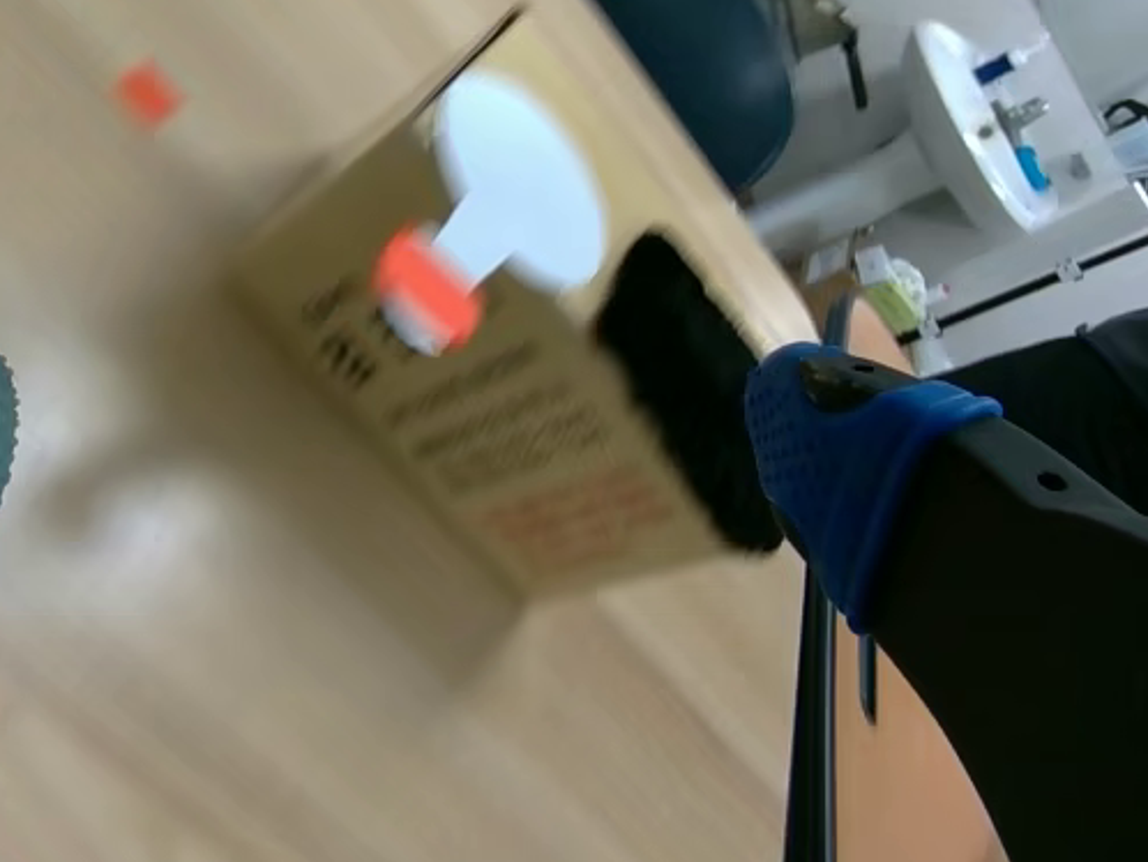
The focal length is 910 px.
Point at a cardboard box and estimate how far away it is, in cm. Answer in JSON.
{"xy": [519, 432], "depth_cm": 29.8}
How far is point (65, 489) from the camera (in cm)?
24.5
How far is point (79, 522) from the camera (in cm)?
24.4
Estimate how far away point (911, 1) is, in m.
2.627
